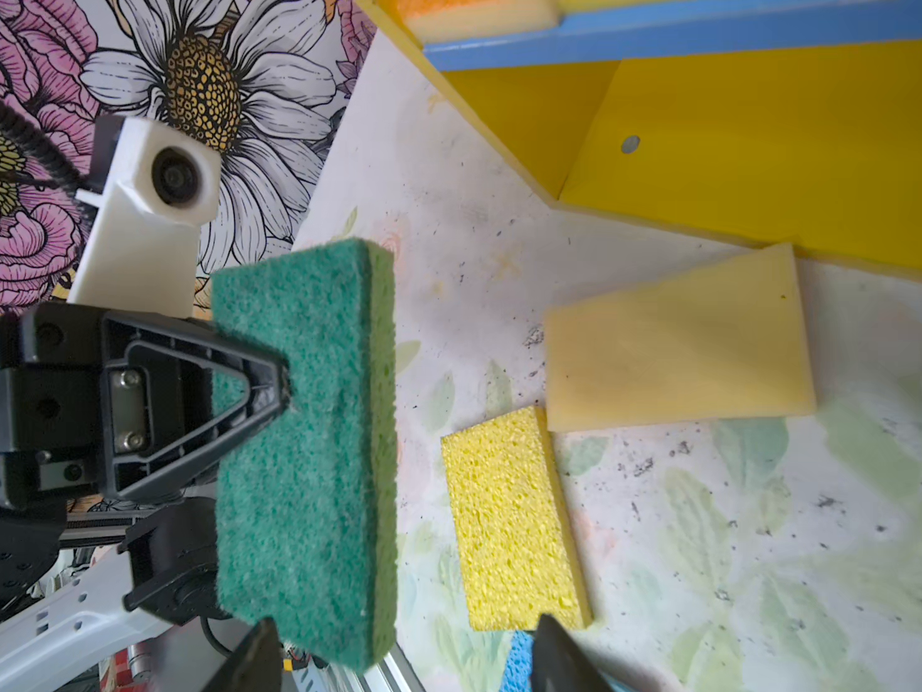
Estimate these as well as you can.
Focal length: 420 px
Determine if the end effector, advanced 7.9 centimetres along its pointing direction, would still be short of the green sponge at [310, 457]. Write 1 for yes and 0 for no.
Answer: 0
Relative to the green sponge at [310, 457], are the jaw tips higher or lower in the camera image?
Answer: lower
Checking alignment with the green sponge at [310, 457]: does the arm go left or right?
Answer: left
